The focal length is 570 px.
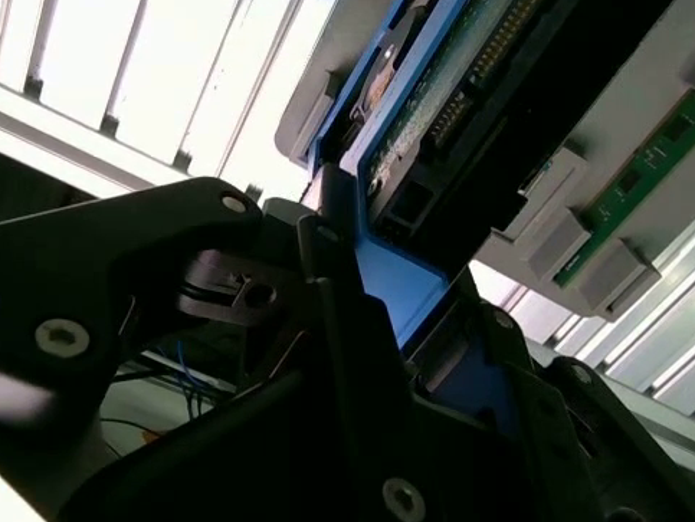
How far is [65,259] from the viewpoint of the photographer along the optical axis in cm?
7.9

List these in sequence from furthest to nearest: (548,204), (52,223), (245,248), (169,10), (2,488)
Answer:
(548,204) > (169,10) > (245,248) > (52,223) > (2,488)

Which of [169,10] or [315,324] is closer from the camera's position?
[315,324]

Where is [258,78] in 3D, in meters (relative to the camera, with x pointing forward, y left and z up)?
(0.270, 0.042, 0.087)

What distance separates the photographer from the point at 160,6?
0.26m

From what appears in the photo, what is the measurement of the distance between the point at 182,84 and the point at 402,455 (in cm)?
24.6

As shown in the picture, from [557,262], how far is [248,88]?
0.17 meters

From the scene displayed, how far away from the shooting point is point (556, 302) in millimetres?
322

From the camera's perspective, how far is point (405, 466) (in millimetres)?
69

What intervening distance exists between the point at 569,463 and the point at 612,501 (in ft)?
0.07

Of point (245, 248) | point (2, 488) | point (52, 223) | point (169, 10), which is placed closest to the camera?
point (2, 488)

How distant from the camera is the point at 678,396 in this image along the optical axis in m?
0.36

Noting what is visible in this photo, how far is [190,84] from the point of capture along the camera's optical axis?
273mm

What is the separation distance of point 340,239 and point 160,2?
0.20m

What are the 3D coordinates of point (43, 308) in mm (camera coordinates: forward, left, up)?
(70, 38, -6)

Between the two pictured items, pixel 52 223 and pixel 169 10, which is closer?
pixel 52 223

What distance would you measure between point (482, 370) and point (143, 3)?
0.23m

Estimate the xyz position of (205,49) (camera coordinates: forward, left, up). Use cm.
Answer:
(26.4, 6.6, 9.9)

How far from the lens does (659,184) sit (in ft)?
0.85

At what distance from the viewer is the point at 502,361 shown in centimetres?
10.7

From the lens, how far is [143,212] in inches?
3.78

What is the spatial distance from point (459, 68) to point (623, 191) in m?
0.19

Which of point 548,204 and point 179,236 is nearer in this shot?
point 179,236
